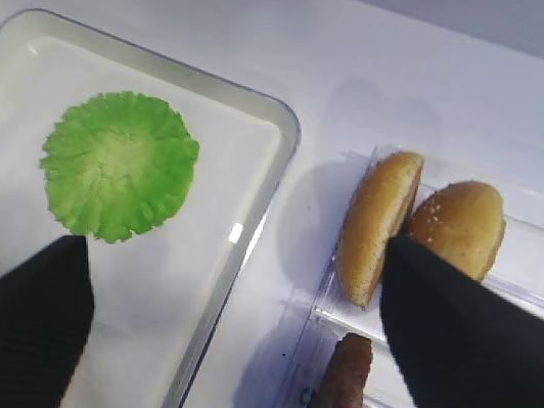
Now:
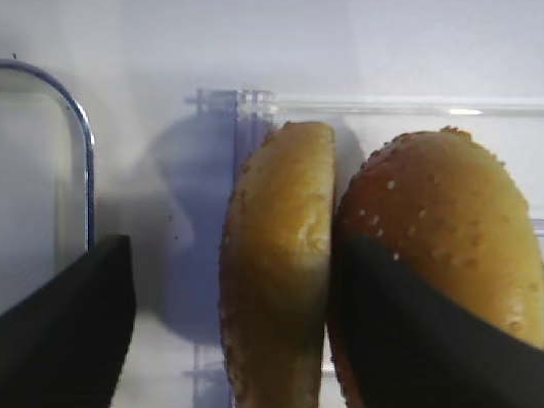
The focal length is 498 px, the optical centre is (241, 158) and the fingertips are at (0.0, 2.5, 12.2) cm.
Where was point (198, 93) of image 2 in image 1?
[349, 152]
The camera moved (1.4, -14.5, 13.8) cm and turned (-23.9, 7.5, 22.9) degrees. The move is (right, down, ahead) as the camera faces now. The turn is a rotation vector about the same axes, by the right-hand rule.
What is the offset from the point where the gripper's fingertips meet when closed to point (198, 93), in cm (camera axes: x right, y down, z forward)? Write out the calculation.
Match in image 1: (349, 152)
Lens distortion: small
Without the rotation = (349, 152) rotated by (23.9, -7.5, -22.9) degrees = (235, -96)
Parallax in y = -96 - 93 = -189 px
Pixels from centre = -96 - 158 = -254 px
Depth = (focal length · move down - pixels from centre · move ahead) / parallax = (498 · (-14.5) - (-254) · 13.8) / (-189) = (-7221 - (-3505.2)) / (-189) = -3715.8 / (-189) = 19.7 cm
Right of the camera = (x - centre x) · depth / focal length = (198 - 241) · 19.7 / 498 = -1.7 cm
Down from the camera = (y - centre y) · depth / focal length = (93 - 158) · 19.7 / 498 = -2.6 cm
Offset = (right, down, depth) - fingertips = (-1.7, -2.6, 19.7) - (0.0, 2.5, 12.2) = (-1.7, -5.1, 7.5) cm
If I closed now, would that point be between the fingertips? no
